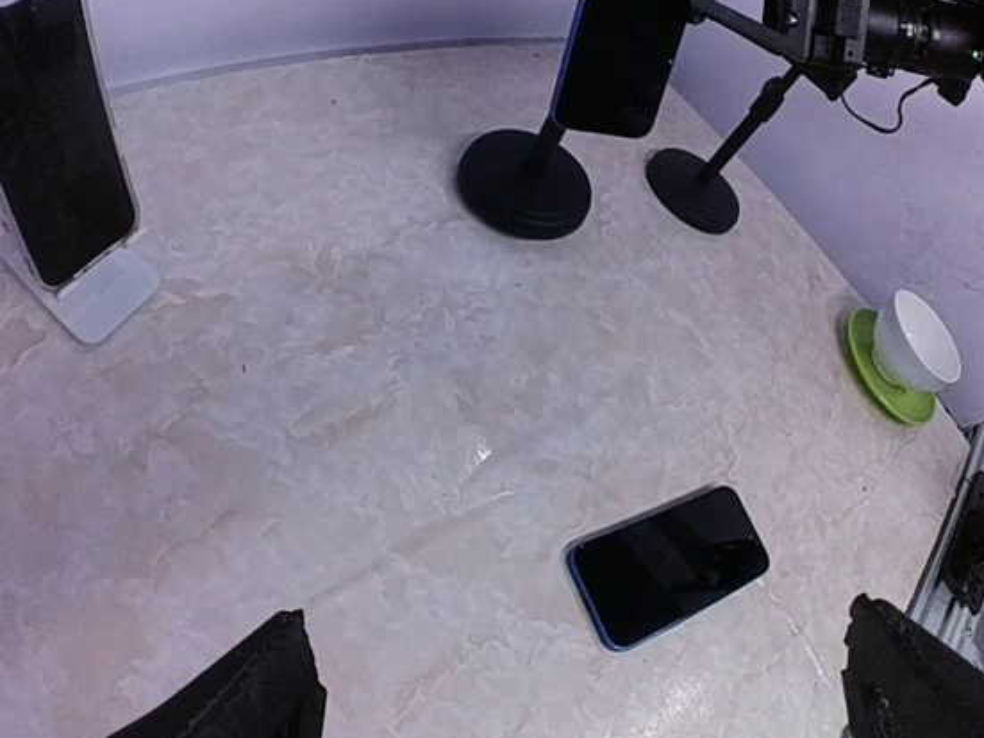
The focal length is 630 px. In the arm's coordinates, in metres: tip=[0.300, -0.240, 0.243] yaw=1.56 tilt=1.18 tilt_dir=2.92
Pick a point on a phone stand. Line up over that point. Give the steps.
Phone stand: at (100, 299)
Where the gripper would land: (361, 711)
Offset right in the picture: about -0.193 m
Offset up in the picture: about 0.182 m
Picture right, in the arm's axes = (cos(yaw), sin(yaw)) = (cos(1.56), sin(1.56)) = (0.011, 1.000)
Picture up, in the arm's axes = (-sin(yaw), cos(yaw)) = (-1.000, 0.011)
Move = offset right * picture right + offset up * picture up = -0.193 * (0.011, 1.000) + 0.182 * (-1.000, 0.011) = (-0.184, -0.191) m
Target = tip + move = (0.300, -0.240) + (-0.184, -0.191) = (0.116, -0.431) m
Length of the move = sqrt((-0.184)^2 + (-0.191)^2) = 0.265 m
Already lined up (within 0.02 m)? 0.265 >= 0.02, so no
